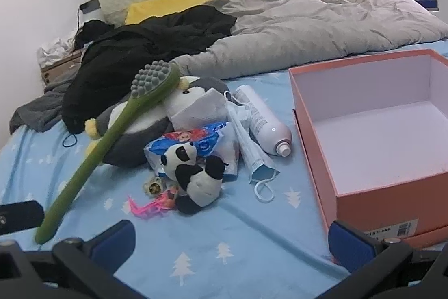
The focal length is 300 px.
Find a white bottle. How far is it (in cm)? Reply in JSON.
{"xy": [273, 136], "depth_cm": 51.3}
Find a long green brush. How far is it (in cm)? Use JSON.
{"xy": [158, 79], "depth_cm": 57.4}
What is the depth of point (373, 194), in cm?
25.3
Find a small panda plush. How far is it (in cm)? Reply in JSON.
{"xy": [181, 153], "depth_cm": 45.8}
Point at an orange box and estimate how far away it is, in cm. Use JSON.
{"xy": [413, 151], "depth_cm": 44.7}
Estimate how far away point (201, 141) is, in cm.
49.6
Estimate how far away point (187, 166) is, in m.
0.458
